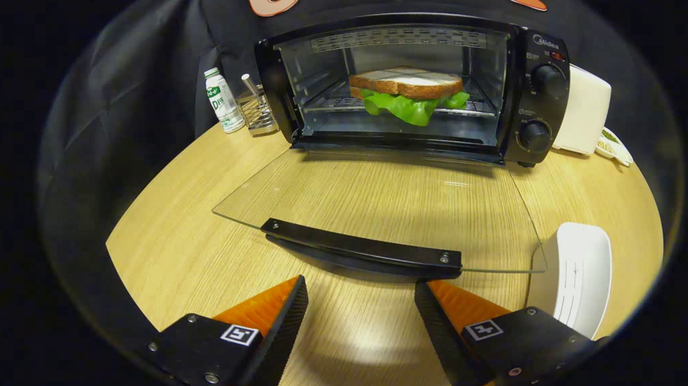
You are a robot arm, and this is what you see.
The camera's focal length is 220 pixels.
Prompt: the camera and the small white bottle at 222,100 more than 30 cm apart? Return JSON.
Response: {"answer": true}

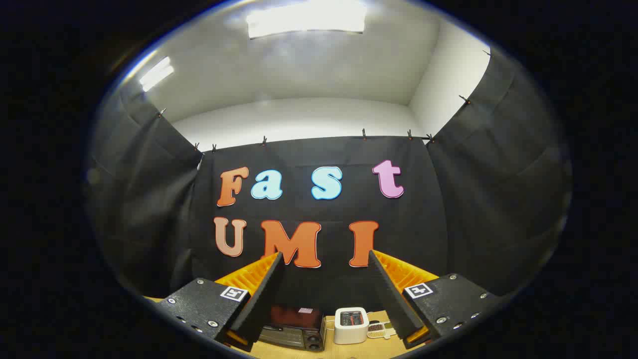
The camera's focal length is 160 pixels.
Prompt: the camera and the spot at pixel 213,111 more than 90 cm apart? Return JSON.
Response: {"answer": true}

